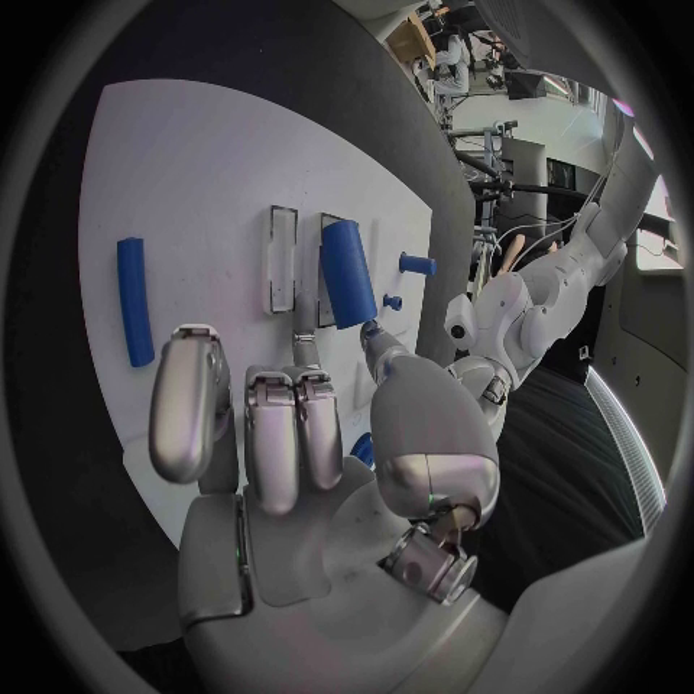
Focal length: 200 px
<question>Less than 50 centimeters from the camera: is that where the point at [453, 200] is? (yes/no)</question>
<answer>yes</answer>
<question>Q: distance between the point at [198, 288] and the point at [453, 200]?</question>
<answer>47.7 centimeters</answer>
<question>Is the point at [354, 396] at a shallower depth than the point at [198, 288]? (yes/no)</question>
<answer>no</answer>
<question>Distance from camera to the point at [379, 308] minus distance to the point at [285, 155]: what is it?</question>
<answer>10.5 centimeters</answer>
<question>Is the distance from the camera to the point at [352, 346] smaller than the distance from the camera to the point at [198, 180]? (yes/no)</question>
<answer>no</answer>
